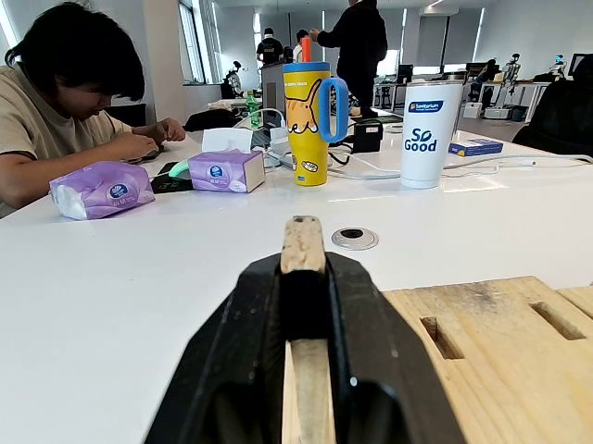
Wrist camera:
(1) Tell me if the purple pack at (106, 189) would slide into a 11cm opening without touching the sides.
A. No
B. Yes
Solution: B
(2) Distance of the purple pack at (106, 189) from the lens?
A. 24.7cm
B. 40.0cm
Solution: B
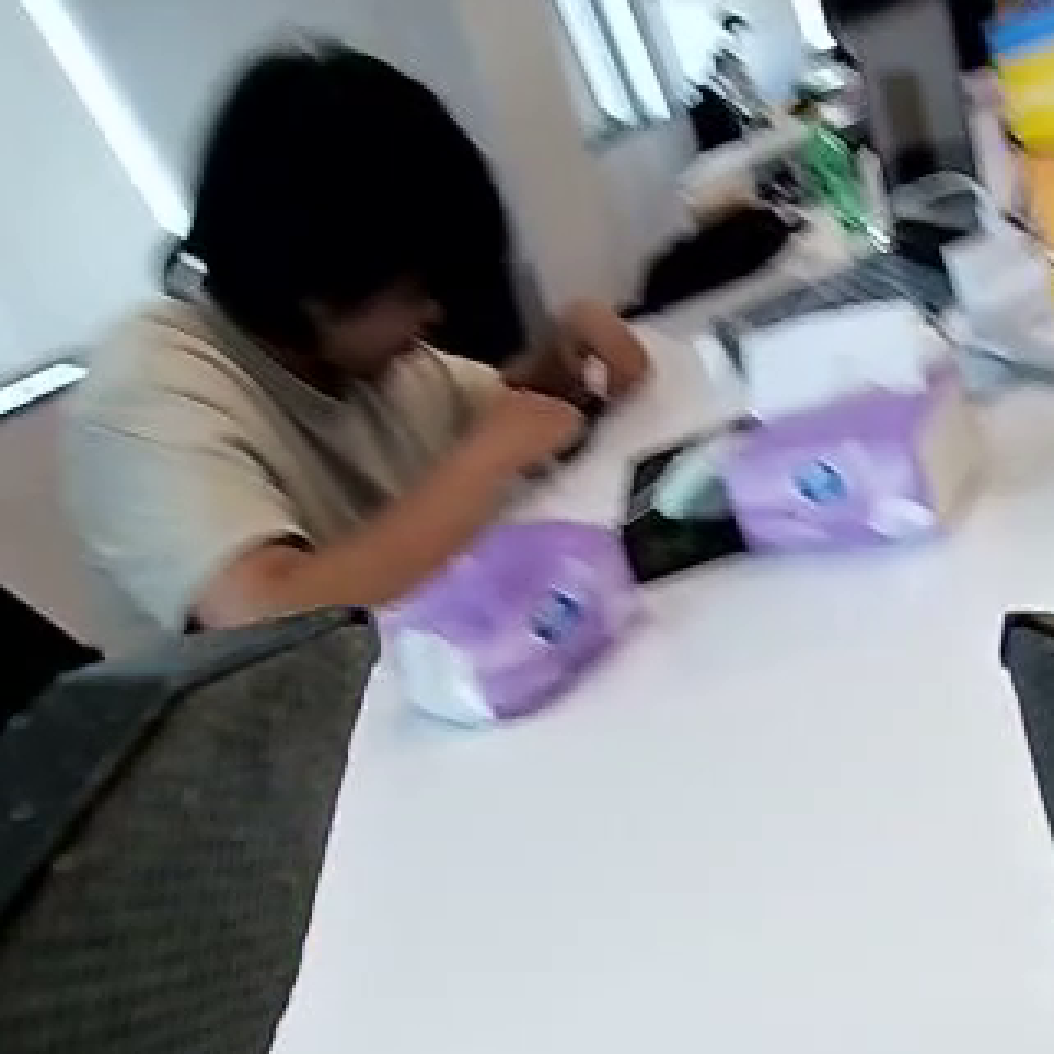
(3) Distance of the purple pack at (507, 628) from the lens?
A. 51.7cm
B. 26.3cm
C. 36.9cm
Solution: A
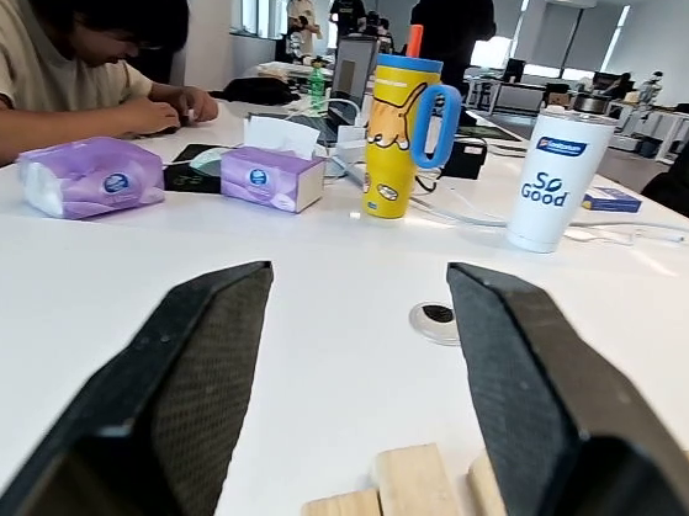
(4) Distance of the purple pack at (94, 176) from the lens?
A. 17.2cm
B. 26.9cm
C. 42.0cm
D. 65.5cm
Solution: C
